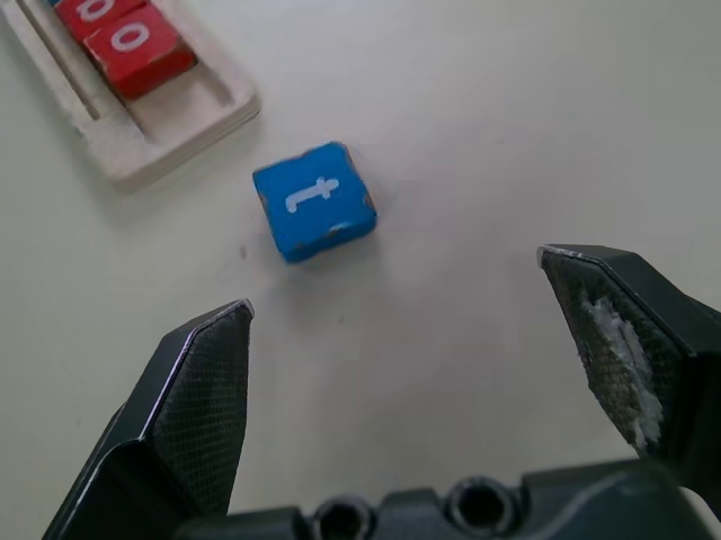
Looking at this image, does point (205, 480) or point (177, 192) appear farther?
point (177, 192)

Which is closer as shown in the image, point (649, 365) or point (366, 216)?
point (649, 365)

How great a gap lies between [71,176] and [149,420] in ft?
0.380

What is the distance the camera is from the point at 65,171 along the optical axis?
0.472ft

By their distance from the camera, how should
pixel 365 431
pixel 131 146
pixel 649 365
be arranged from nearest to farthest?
pixel 649 365
pixel 365 431
pixel 131 146

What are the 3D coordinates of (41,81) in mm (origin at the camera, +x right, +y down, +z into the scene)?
(-114, -68, 158)

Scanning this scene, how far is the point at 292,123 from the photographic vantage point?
0.497 feet

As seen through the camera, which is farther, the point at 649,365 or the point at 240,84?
the point at 240,84

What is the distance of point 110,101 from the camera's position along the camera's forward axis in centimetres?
15.1

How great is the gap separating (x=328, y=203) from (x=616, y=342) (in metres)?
0.080

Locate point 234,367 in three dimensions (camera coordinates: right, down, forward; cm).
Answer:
(-2.4, 2.0, 9.0)

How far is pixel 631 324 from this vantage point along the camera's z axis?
69mm

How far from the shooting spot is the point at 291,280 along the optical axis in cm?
13.0

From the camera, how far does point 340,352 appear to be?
0.121 meters

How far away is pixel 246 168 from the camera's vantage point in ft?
0.476

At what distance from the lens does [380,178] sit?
142 millimetres

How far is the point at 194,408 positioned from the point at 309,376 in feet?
0.159

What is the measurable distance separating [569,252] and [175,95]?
0.136 metres

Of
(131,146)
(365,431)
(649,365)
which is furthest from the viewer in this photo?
(131,146)

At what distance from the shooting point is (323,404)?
0.114 metres

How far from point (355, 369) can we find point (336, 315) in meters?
0.016

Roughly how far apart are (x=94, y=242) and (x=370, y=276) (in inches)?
3.35

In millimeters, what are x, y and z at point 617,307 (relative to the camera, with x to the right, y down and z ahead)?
(43, 6, 72)
